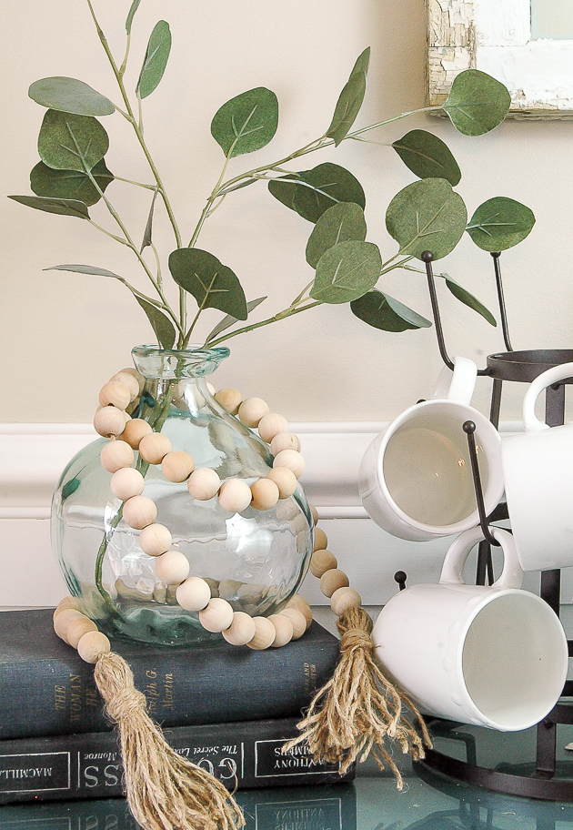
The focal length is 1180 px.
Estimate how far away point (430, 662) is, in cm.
77.3
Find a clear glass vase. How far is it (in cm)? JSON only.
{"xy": [194, 526], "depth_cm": 82.9}
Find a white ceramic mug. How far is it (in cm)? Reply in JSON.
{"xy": [433, 463], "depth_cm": 87.9}
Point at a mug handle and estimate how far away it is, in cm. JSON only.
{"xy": [463, 553], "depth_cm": 82.7}
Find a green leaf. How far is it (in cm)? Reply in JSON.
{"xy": [349, 100], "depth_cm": 84.7}
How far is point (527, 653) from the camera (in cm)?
81.6
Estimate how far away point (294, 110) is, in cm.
101.9
